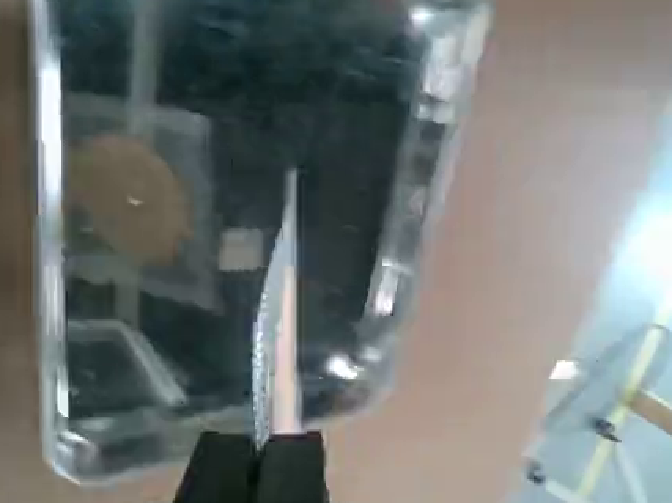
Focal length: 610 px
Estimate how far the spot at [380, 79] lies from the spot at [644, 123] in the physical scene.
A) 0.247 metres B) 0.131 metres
A) 0.247 metres
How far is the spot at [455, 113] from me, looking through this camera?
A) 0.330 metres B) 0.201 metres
A) 0.330 metres
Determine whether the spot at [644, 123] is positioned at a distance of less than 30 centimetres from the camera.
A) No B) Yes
A) No
